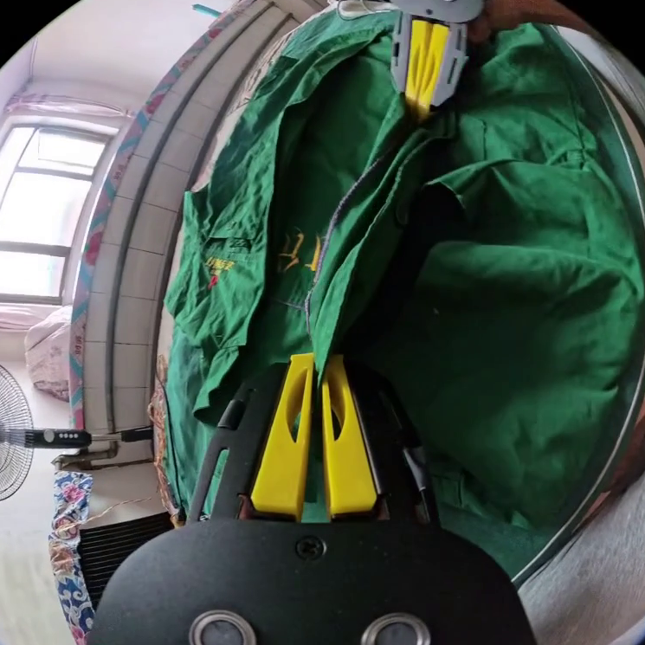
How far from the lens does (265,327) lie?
1.215ft

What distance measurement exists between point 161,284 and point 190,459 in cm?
114.3

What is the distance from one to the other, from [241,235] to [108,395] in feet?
4.710

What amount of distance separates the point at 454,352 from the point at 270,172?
474 mm

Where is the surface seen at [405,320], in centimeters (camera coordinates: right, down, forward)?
(7.9, -0.3, 22.6)

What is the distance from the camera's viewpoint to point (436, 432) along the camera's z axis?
0.192 metres

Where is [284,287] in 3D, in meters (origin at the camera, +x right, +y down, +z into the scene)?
(-0.056, -0.054, 0.360)

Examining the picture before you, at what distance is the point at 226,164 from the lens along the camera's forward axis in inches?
21.27

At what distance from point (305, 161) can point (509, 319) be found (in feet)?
1.292

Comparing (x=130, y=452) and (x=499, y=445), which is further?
(x=130, y=452)

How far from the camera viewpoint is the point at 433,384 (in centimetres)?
20.3

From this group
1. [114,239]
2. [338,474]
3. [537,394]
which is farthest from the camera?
[114,239]

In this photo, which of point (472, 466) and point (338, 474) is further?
point (472, 466)

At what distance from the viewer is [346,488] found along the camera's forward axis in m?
0.059

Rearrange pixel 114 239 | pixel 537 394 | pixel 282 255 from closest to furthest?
1. pixel 537 394
2. pixel 282 255
3. pixel 114 239

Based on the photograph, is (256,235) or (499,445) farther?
(256,235)

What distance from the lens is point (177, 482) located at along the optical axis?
0.593 meters

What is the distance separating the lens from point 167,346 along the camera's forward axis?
78.1 cm

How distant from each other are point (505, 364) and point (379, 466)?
0.552 ft

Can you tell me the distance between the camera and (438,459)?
0.191 meters

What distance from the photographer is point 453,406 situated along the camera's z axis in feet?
0.615

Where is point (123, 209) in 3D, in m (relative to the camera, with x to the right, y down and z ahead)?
(-1.124, -0.705, 1.051)

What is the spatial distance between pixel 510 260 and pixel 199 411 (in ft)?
1.668
